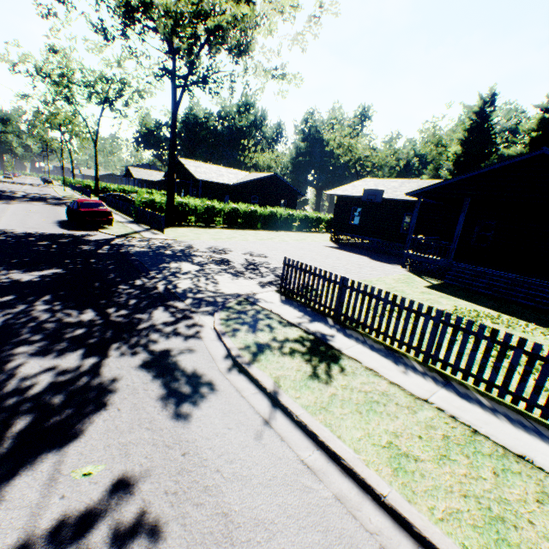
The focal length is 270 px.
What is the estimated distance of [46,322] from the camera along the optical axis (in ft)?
18.6

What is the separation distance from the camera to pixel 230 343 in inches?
221

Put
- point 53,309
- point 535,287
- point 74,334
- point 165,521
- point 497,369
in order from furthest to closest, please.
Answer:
point 535,287
point 53,309
point 74,334
point 497,369
point 165,521

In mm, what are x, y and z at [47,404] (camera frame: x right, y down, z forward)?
(-3045, 1744, 3684)

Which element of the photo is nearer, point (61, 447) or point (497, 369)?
point (61, 447)

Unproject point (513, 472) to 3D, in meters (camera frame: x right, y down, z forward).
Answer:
(3.00, 2.48, 3.45)

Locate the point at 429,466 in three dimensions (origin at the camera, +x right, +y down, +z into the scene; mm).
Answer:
(1907, 2361, 3381)

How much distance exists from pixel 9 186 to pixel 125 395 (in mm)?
63528

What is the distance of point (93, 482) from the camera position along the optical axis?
9.22ft

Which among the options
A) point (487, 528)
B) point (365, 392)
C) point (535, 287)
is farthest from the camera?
point (535, 287)

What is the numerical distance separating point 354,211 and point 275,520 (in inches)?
1152

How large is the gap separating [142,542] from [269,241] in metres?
20.0

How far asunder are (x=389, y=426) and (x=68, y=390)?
15.3 feet

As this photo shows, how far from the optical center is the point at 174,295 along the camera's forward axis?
26.1ft

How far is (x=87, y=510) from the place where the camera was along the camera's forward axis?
2564 mm

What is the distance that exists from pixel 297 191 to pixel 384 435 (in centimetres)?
3879

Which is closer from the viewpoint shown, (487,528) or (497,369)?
(487,528)

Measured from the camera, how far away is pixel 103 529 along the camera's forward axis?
2.44 metres

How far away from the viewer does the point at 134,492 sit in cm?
277

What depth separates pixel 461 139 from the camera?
46562 mm

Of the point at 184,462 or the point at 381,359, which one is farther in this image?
the point at 381,359

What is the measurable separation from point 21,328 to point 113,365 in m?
2.38

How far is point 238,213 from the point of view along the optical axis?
2834 cm
